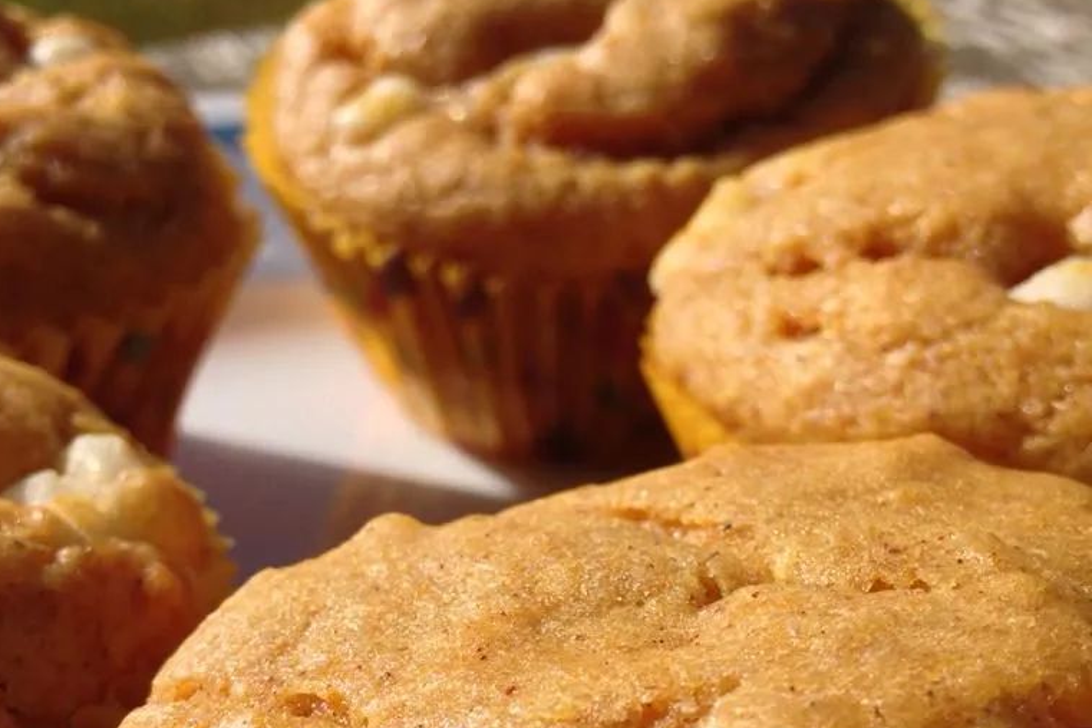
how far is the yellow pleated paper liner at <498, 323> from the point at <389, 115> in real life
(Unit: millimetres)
23 millimetres

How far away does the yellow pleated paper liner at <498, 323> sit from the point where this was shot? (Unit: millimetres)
259 millimetres

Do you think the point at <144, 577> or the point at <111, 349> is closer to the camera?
the point at <144, 577>

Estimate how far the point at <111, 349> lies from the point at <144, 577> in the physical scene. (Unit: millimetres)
57 millimetres

